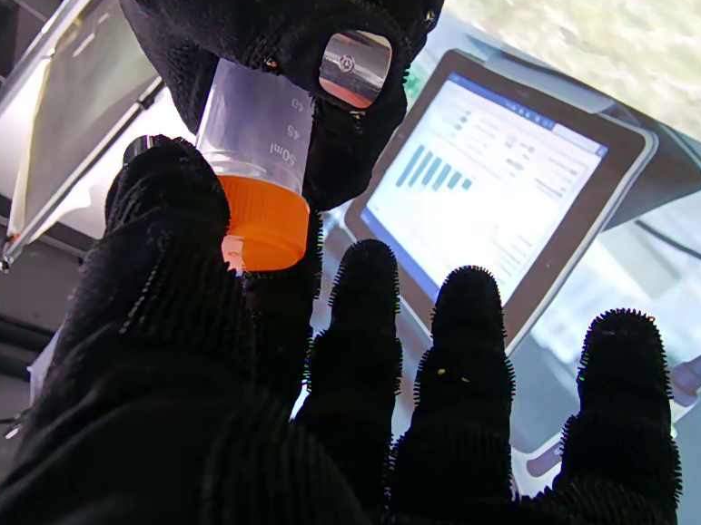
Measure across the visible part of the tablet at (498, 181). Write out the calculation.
Actual size ~ 38.4 cm
Endpoints: (414, 315), (553, 97)
Size in the image = sqrt((553 - 414)**2 + (315 - 97)**2) = 259 px
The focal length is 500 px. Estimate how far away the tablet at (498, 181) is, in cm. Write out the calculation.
Depth = focal length * actual size / size in the image = 500 * 38.4 / 259 = 74.1 cm
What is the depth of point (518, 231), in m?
0.678
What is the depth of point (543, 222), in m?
0.661
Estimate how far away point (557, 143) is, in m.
0.699
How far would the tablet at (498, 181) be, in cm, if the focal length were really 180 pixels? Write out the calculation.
Depth = focal length * actual size / size in the image = 180 * 38.4 / 259 = 26.7 cm
